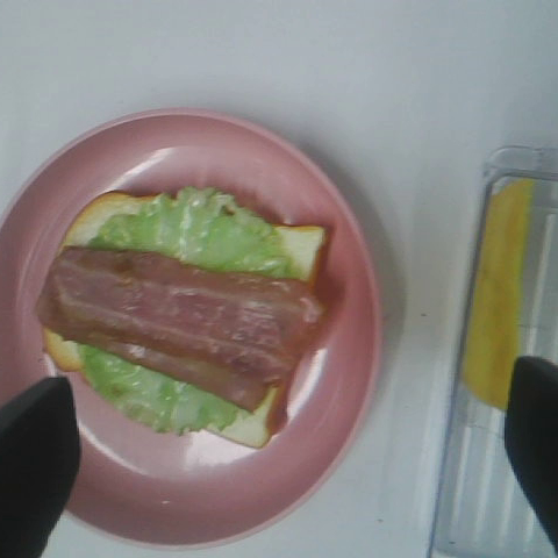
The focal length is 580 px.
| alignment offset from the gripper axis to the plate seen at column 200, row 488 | left by 4 centimeters and down by 14 centimeters |
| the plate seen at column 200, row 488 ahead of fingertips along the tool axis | 14 centimeters |
